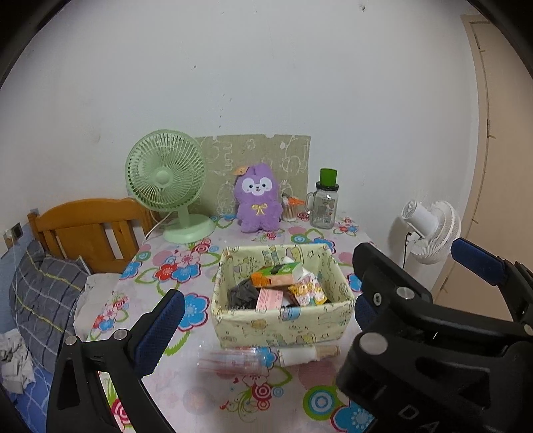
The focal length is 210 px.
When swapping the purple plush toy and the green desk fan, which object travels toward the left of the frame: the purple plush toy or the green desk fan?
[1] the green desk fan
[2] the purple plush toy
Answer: [2]
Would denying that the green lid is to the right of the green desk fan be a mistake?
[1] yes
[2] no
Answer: [1]
